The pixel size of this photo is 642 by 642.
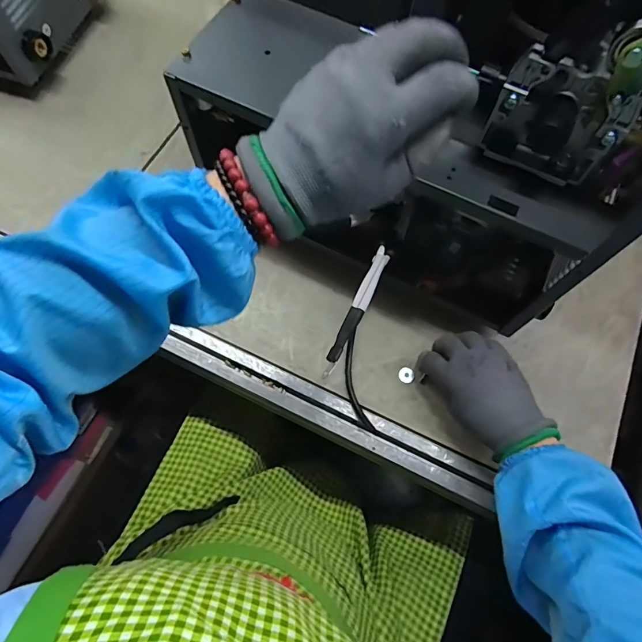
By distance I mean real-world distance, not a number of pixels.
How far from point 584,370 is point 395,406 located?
0.239 meters

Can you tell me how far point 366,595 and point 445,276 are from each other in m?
0.393

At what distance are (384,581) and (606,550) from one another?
0.998ft

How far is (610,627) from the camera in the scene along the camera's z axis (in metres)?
0.290

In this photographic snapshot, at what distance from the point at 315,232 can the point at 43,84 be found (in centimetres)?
52.3

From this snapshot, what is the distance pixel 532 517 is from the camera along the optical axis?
356 mm

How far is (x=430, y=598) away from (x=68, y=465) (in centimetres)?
69.4

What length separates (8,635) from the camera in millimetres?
203

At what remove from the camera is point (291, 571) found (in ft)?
1.357

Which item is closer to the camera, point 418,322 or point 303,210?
point 303,210

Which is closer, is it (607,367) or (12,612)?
(12,612)

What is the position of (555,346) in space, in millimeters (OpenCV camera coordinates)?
(292, 32, 535)

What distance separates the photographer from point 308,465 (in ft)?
2.276

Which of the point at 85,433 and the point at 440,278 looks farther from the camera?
the point at 85,433

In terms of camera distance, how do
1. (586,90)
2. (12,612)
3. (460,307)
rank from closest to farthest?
(12,612) < (586,90) < (460,307)

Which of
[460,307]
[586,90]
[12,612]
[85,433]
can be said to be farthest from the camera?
[85,433]

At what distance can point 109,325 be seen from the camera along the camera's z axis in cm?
25.7

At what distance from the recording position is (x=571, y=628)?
313mm

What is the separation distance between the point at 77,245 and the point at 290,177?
0.405 feet

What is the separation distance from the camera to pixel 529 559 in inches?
14.53

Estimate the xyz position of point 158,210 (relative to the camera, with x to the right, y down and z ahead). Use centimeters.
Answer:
(-8.9, -6.1, 23.5)

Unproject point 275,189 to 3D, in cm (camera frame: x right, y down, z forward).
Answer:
(-2.7, -7.8, 25.3)

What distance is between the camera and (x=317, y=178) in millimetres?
244
